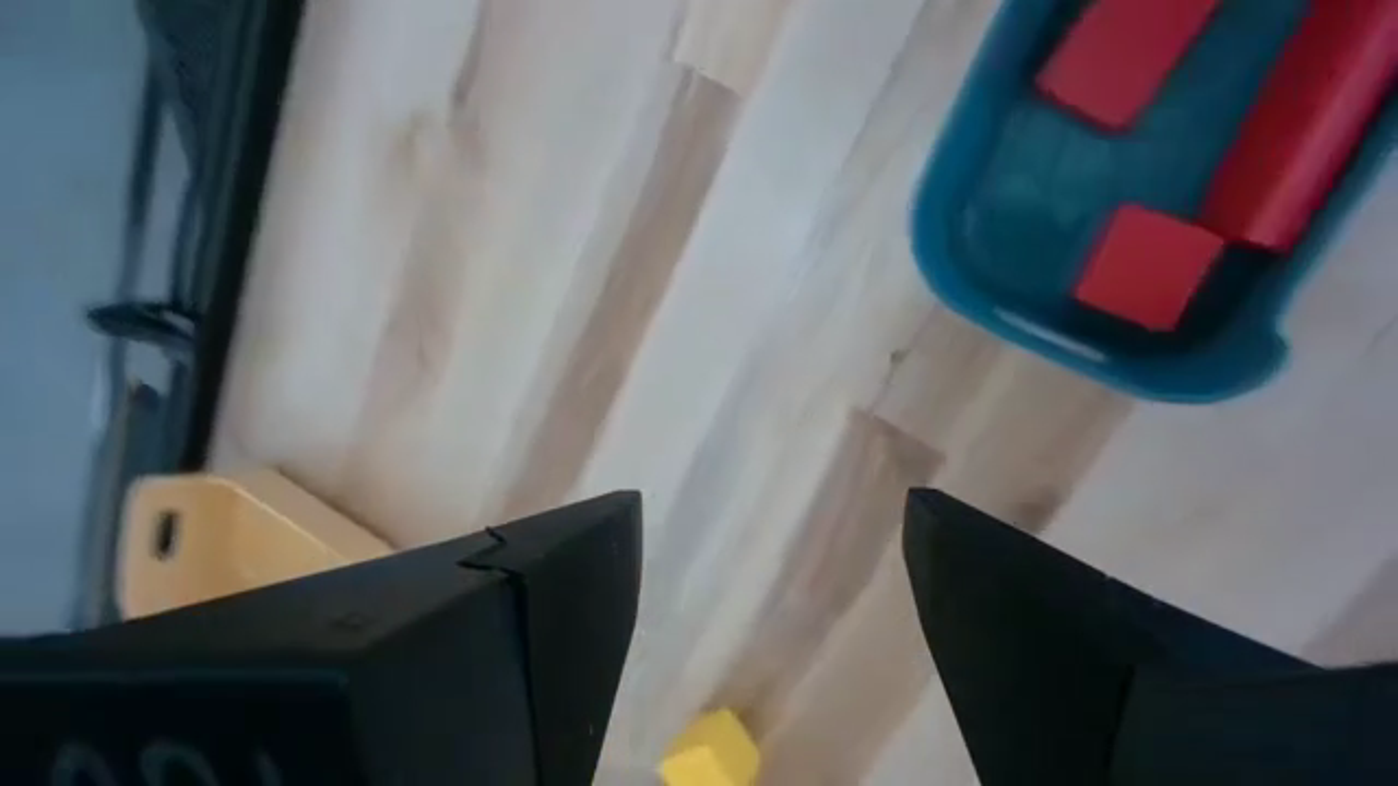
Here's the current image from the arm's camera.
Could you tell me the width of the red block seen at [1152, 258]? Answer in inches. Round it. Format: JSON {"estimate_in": 1}
